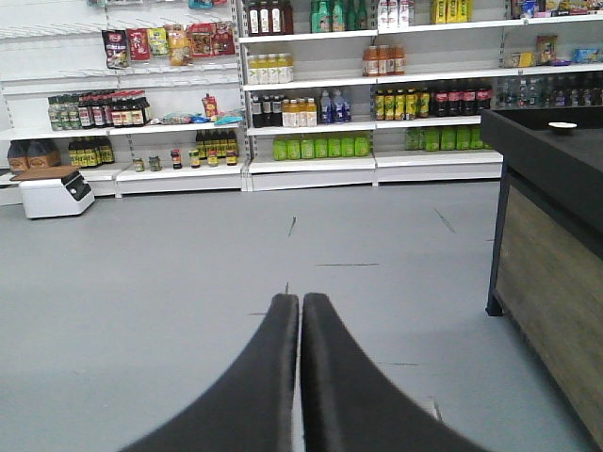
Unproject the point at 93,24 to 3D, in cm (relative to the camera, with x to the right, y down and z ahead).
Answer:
(-144.9, -133.4, 332.3)

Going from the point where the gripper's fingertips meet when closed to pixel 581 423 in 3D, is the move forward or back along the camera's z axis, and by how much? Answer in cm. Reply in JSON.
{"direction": "forward", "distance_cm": 98.9}

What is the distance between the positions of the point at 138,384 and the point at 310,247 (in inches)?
43.83

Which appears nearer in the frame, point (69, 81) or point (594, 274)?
point (594, 274)

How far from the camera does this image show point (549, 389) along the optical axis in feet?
4.52

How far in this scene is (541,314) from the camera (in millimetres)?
1316

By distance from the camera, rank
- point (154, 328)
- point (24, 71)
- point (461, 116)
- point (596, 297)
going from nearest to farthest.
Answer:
point (596, 297)
point (154, 328)
point (461, 116)
point (24, 71)

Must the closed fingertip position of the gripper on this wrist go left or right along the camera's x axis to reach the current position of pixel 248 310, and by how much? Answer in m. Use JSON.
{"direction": "left", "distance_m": 0.204}

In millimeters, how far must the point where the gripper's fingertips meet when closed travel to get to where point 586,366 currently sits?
1214

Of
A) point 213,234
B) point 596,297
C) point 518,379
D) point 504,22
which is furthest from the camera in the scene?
point 504,22

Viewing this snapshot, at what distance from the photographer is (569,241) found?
1.16m

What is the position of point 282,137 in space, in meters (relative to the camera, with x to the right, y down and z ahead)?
(-0.125, -0.542, 3.384)

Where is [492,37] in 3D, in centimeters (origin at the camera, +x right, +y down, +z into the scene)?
(133.2, -121.3, 324.1)

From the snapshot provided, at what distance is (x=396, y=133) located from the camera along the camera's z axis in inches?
137.80

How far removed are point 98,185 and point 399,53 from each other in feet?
7.48

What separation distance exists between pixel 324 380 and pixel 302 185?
10.536 ft

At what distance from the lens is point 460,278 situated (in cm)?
200.0

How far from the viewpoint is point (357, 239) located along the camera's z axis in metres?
2.43

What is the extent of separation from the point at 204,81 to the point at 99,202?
1151 mm

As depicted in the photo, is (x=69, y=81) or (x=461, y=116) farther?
(x=69, y=81)

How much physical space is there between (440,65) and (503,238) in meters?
2.10

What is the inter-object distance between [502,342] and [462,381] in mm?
264

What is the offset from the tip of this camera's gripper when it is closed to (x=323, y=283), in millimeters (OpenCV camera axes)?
(105, 281, 1898)

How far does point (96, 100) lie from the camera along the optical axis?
10.728 ft

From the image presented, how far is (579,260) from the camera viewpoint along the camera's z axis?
3.630 feet

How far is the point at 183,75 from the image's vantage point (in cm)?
344.8

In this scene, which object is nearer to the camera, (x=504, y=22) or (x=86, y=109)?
(x=504, y=22)
